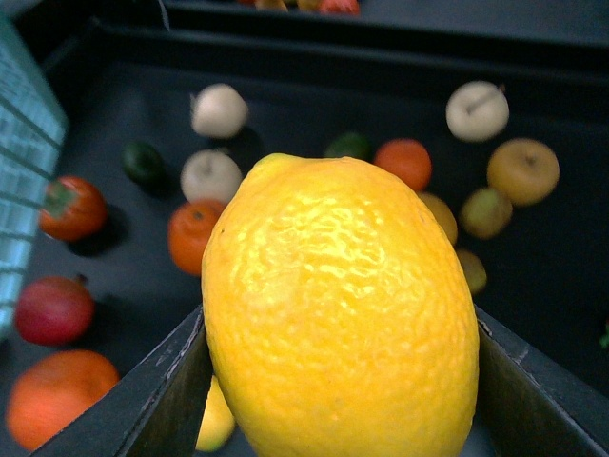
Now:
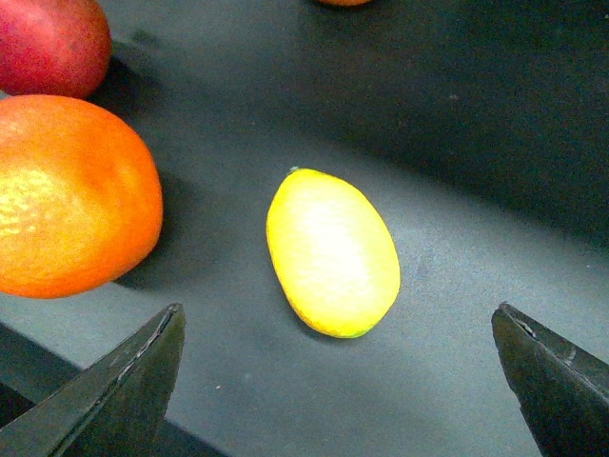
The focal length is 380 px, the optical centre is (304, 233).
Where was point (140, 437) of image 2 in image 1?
on the gripper
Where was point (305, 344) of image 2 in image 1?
out of view
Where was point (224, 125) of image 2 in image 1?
[153, 344]
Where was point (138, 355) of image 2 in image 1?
on the gripper
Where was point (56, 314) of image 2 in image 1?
out of view
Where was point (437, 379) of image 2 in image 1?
out of view
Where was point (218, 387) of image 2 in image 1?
out of view
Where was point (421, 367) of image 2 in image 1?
out of view
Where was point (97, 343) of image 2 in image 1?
out of view
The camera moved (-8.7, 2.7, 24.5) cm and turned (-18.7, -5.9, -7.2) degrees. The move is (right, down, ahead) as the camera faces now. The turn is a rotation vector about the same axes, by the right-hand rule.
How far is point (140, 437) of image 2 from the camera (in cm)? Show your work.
Same point in image 1: it moves with the camera, so can't triangulate
Estimated depth: about 7.9 cm
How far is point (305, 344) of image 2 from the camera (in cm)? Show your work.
Same point in image 1: out of view, so can't triangulate
Estimated depth: about 19.9 cm
